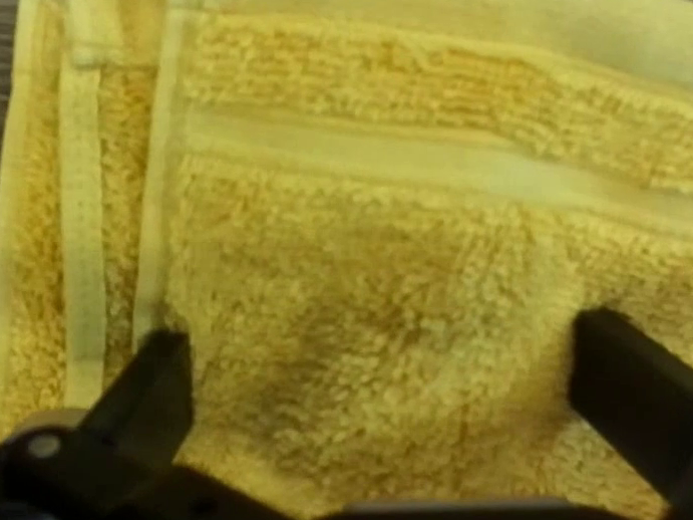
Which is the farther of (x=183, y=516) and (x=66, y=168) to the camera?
(x=66, y=168)

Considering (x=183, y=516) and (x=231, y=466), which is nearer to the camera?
(x=183, y=516)

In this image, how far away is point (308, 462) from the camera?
0.149m

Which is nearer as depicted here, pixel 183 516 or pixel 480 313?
pixel 183 516

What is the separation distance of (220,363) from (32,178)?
0.051m

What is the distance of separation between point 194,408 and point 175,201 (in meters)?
0.042

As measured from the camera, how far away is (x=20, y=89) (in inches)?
5.21

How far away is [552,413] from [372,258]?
0.051 m

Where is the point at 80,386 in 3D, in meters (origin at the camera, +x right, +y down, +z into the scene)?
(-0.053, 0.025, 0.142)

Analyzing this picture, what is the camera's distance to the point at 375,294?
0.142 m

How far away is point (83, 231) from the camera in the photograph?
136 millimetres

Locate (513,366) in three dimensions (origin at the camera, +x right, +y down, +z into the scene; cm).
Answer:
(3.2, 2.1, 15.0)

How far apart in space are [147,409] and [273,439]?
0.036 meters

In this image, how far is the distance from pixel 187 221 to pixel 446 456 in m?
0.071

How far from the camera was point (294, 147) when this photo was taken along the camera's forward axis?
5.39 inches

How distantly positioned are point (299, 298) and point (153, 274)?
28mm

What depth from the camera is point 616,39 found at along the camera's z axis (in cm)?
14.1

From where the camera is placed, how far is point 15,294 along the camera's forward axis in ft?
0.455

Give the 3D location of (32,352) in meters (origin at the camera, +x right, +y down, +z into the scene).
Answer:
(-0.063, 0.019, 0.141)

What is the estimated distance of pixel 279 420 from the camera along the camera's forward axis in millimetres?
147

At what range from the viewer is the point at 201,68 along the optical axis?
132 mm
